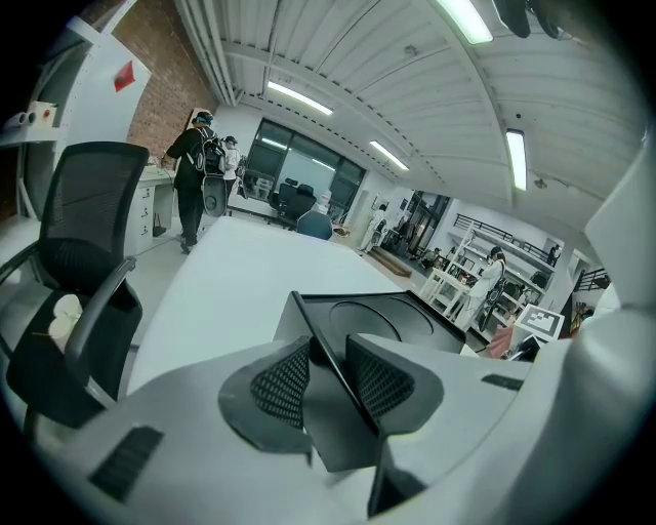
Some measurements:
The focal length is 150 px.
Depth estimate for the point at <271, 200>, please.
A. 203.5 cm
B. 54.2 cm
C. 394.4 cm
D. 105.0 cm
C
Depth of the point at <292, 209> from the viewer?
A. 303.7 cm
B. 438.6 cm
A
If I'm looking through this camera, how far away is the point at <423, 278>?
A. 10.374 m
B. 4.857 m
B
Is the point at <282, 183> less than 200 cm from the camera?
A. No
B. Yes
A
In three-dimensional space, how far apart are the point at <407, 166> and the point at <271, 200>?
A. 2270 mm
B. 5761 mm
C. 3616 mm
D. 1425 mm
C
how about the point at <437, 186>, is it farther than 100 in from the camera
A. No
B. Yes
B
